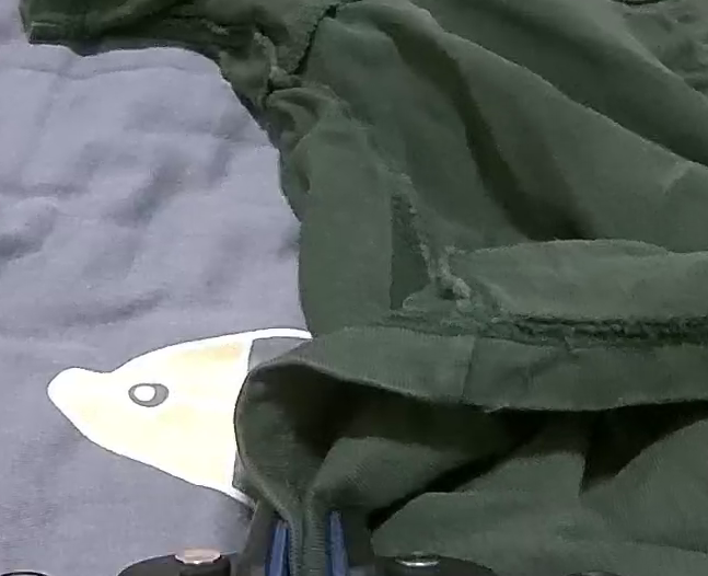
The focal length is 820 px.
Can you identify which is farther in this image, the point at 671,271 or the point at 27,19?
the point at 27,19

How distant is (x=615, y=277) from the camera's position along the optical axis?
0.526 feet

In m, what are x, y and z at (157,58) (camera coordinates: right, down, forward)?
(-0.072, -0.086, 0.292)

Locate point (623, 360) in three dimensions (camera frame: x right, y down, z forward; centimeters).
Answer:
(5.2, 1.4, 15.4)

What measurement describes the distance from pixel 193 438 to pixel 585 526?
0.09 m

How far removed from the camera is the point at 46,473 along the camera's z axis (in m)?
0.17

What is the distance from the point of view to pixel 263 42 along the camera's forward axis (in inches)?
10.83

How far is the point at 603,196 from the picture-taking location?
0.22 metres

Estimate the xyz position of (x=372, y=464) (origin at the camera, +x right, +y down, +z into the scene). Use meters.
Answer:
(0.004, 0.032, 0.149)

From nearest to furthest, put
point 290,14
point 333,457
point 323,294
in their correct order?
point 333,457, point 323,294, point 290,14

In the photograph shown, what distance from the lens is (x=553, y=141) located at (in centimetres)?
22.7

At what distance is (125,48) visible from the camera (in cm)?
29.4

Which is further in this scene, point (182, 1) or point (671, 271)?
point (182, 1)

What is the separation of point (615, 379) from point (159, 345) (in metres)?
0.11

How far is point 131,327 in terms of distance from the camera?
0.663 feet

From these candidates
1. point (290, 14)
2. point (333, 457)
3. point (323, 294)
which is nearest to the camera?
point (333, 457)

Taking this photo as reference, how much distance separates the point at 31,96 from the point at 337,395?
0.18 meters

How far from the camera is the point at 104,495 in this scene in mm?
166

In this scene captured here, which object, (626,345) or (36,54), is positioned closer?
(626,345)

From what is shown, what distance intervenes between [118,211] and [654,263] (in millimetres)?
149

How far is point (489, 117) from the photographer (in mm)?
235

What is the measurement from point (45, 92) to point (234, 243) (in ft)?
0.33

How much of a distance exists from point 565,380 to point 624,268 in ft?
0.09
